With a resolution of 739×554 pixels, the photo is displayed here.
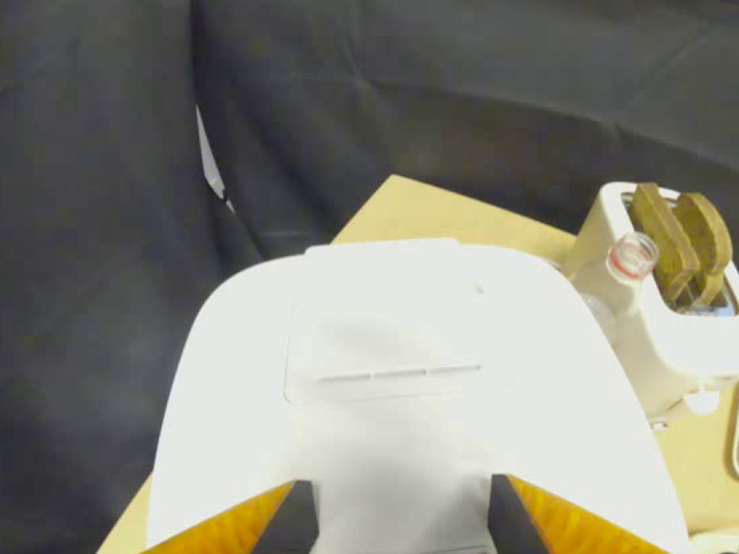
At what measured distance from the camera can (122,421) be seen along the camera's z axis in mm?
749

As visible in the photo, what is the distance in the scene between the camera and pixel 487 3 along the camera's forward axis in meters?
0.385

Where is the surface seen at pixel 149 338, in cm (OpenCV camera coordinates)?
(-44.1, 13.0, 76.2)

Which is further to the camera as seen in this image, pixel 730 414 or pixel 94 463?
pixel 94 463

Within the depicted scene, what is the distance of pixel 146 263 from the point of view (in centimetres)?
69.7

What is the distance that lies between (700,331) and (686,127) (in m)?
0.316

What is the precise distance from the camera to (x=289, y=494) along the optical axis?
0.133 meters

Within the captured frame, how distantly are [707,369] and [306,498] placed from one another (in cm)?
31.4

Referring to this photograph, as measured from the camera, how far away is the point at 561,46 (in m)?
0.390

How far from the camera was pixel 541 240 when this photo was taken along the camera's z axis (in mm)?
576

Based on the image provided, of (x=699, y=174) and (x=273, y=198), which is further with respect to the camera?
(x=273, y=198)

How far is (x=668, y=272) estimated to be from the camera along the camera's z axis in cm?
28.5

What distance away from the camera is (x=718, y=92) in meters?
0.327

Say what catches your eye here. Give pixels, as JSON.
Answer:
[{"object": "white rice cooker", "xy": [398, 357]}]

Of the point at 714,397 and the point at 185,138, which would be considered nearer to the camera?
the point at 714,397

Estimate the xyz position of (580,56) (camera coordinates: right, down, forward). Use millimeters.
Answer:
(236, -298, 390)

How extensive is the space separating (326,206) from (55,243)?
0.482 metres

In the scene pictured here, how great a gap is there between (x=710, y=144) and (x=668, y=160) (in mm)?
66
